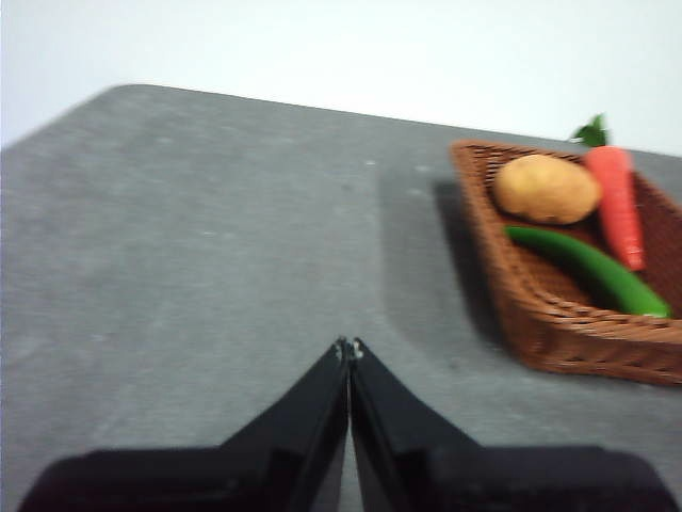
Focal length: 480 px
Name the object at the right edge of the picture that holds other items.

a brown wicker basket

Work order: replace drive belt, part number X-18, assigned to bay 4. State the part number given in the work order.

X-18

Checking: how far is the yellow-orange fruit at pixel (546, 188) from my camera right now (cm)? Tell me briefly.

Around 43.6 centimetres.

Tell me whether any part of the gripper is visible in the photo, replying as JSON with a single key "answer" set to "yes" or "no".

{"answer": "yes"}

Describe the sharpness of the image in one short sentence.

The image is somewhat soft and blurry.

